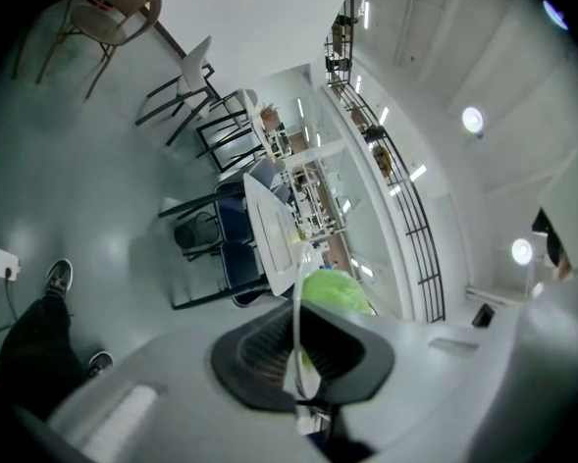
how far between the spot at pixel (315, 236) and the spot at pixel (245, 253)
(Unit: cm) Just the number. Answer: 261.7
how far between the spot at pixel (169, 151) and the spot at pixel (184, 123)
(Unit: cm) Just the number. Answer: 33.9
how far between the spot at pixel (411, 177) and the spot at pixel (396, 185)
(Unit: cm) Just the number. Answer: 56.6
Find the depth of the spot at pixel (169, 151). (Unit: cm) Just the number. Answer: 107.5
depth of the spot at pixel (411, 177)
(Unit: cm) Just the number. Answer: 314.7
Would you say the spot at pixel (315, 236) sits under 600 cm away from the camera? (Y/N) Answer: Y
I want the one farther from the camera, the spot at pixel (245, 253) or the spot at pixel (396, 185). Answer: spot at pixel (396, 185)
